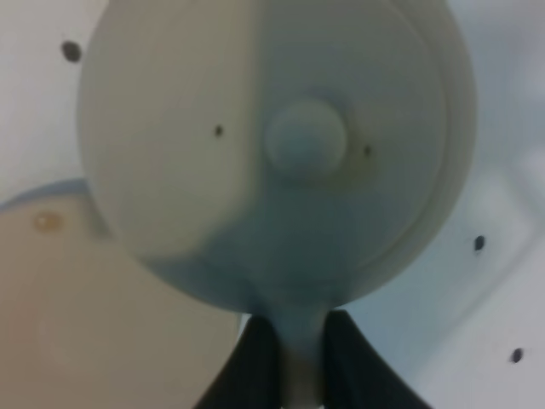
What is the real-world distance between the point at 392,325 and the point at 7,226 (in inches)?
6.66

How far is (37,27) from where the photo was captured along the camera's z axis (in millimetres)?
175

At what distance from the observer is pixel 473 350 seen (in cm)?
26.1

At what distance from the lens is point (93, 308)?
0.635 feet

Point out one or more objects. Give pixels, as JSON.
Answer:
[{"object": "teapot", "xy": [281, 145]}]

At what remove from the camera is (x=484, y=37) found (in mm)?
216

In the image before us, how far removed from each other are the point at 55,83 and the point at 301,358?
133 mm

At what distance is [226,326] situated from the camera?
0.698 feet

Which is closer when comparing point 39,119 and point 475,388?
point 39,119

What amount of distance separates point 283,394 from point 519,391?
0.220m

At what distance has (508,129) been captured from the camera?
23.0 centimetres

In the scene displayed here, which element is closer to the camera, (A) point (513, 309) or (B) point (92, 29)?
(B) point (92, 29)

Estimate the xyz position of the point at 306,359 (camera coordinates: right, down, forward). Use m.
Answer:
(0.007, 0.032, 0.107)

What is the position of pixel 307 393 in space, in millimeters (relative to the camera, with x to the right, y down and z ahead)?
(7, 39, 108)

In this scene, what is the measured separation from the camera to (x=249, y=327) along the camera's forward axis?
107mm

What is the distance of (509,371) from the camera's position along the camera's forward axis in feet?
0.889

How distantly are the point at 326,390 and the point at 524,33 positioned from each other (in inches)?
7.25
